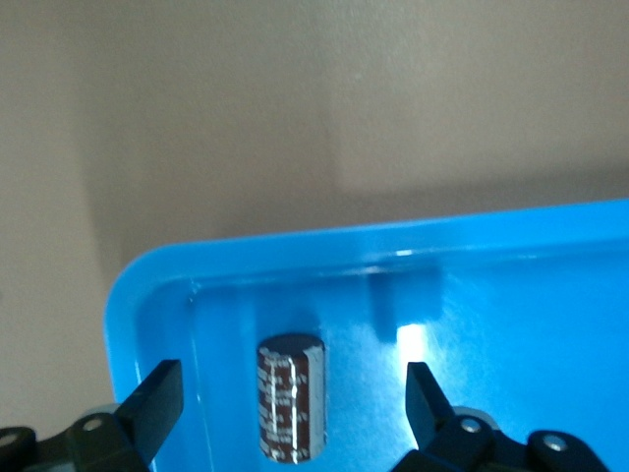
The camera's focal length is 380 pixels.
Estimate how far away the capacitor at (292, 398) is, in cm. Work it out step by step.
Actual size ≈ 2.7 cm
Endpoints: (258, 399), (324, 398)
Size in the image = √((324 − 258)² + (399 − 398)²) = 66 px
Distance = focal length × actual size ÷ size in the image = 380 × 2.7 ÷ 66 = 15.5 cm
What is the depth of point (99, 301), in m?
0.187
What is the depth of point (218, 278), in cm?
15.2
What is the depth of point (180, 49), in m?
0.170
